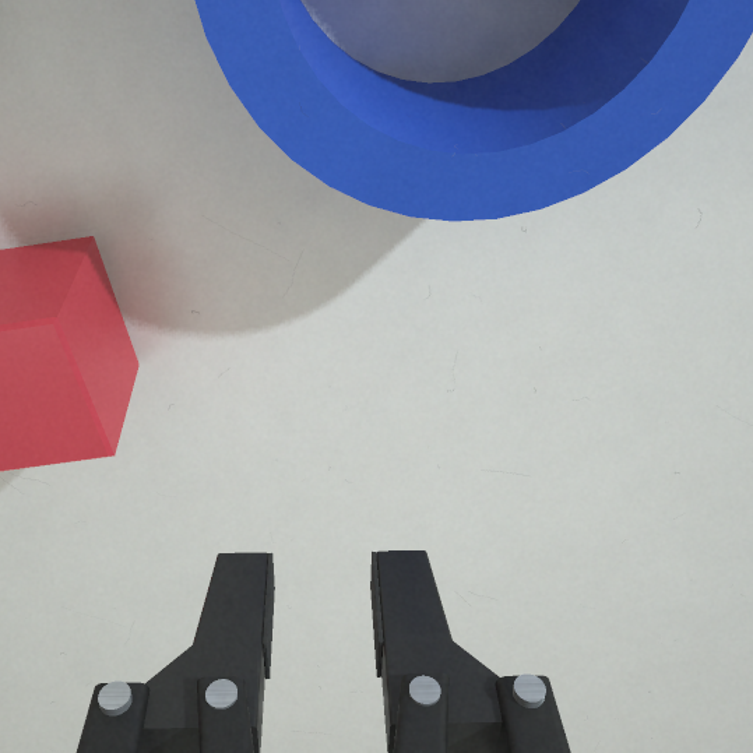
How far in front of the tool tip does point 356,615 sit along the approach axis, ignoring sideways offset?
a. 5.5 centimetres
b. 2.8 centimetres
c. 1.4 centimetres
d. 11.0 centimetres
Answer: d
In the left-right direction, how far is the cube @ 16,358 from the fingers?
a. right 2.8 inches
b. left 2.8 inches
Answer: b
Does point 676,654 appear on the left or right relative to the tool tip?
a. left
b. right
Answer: b
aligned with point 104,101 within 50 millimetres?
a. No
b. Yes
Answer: a
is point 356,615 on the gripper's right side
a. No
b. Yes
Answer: b
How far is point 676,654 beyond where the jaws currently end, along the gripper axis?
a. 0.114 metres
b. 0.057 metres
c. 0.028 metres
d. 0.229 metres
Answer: a
